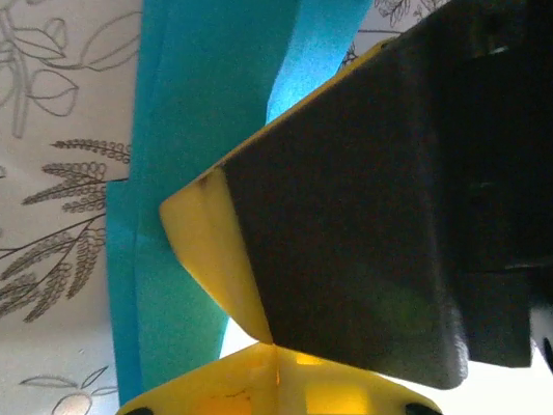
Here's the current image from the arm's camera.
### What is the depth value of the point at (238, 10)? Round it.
I'd estimate 4 in.

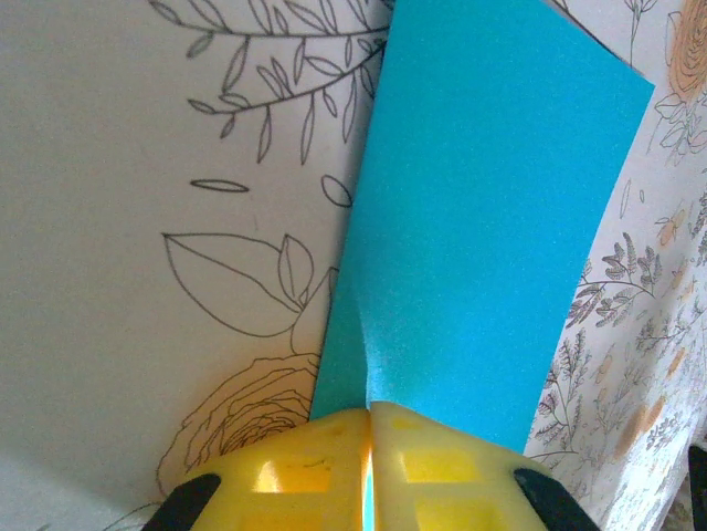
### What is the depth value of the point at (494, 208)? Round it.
I'd estimate 4 in.

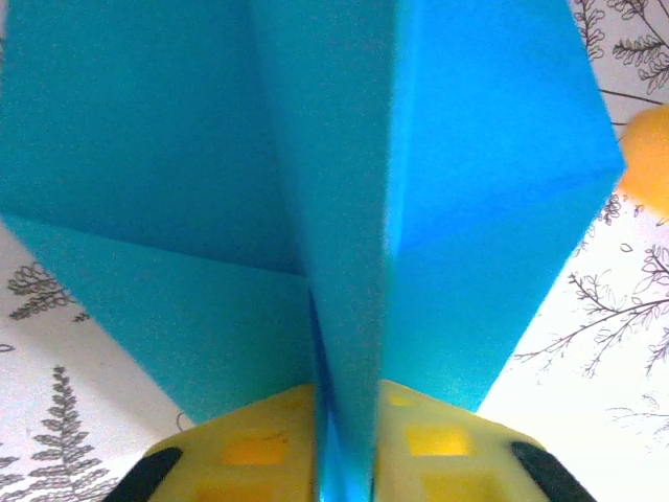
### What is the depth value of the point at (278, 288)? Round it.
I'd estimate 3 in.

